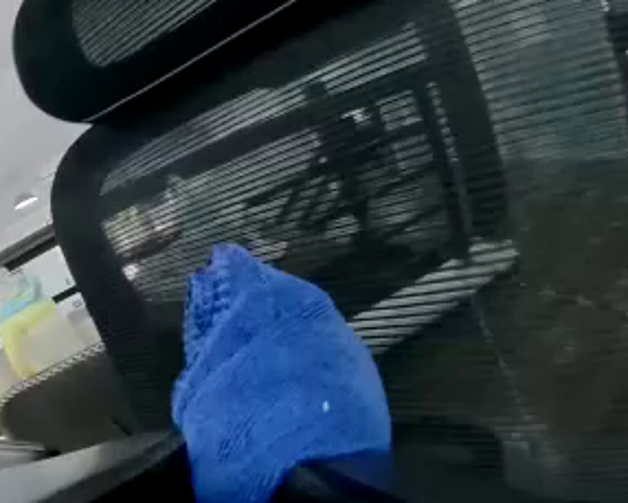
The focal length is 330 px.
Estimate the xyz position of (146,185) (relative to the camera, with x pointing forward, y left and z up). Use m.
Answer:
(0.210, 0.115, 0.048)

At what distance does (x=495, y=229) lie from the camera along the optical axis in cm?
15.9

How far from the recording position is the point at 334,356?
9.6 centimetres

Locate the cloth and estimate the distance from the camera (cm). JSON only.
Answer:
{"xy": [275, 385], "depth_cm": 8.5}

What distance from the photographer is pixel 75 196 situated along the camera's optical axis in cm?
23.0

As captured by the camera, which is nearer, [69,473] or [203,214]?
[69,473]

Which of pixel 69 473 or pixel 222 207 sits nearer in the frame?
pixel 69 473

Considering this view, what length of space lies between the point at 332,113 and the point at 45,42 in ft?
0.669

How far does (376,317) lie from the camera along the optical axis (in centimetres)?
18.2

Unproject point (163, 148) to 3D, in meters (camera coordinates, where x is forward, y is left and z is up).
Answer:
(0.200, 0.097, 0.071)

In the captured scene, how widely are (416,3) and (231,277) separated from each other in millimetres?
152

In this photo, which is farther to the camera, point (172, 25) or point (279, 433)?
point (172, 25)

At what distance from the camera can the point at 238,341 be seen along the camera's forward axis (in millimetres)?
92

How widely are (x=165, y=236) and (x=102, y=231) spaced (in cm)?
6.7

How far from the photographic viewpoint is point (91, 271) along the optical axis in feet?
0.780

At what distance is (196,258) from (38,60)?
18.4 centimetres

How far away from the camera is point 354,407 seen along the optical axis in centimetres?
9.0

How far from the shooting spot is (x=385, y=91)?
0.525ft
